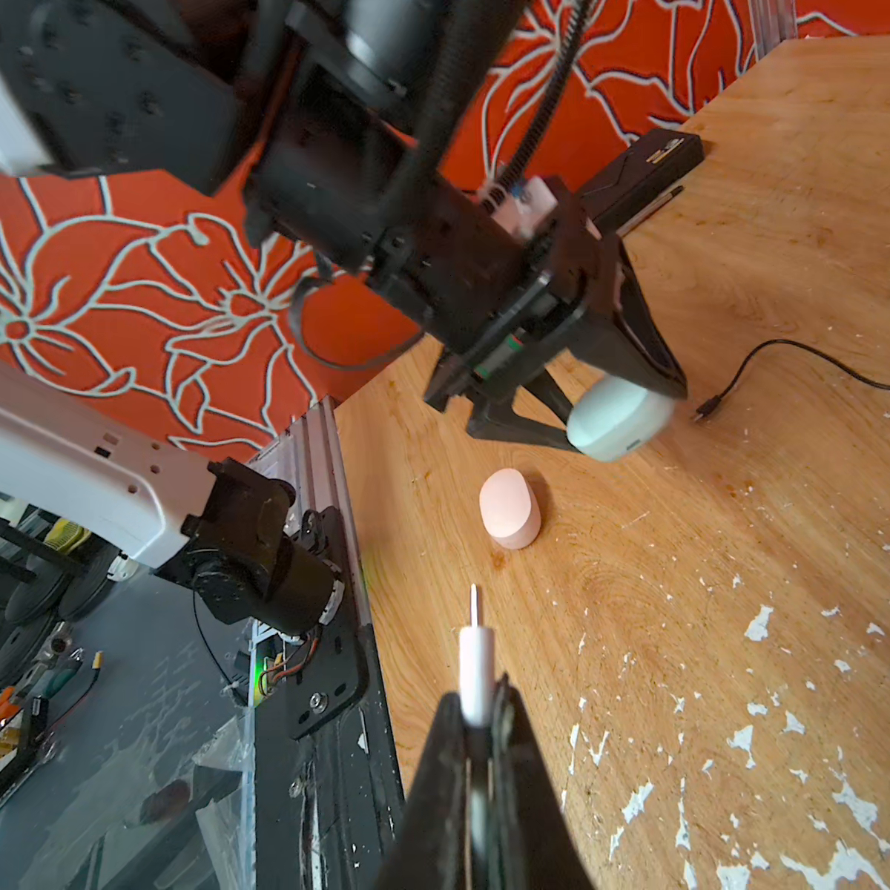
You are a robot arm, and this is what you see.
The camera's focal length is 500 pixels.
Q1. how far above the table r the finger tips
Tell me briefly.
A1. The tips are 20.6 centimetres up.

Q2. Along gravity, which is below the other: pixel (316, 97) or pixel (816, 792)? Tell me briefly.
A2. Pixel (816, 792) is lower.

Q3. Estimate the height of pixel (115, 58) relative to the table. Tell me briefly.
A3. It's 32.1 centimetres up.

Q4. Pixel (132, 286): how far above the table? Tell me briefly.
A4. Its height is 23.1 centimetres.

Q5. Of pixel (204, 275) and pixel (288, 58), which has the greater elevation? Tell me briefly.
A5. It's pixel (288, 58).

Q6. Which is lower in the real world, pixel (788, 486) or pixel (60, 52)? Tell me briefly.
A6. Pixel (788, 486) is lower.

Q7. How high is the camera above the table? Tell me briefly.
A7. It's 29.7 centimetres up.

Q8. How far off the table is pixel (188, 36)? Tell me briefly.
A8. Its height is 31.4 centimetres.

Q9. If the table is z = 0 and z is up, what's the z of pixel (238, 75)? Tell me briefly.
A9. It's 30.0 centimetres up.

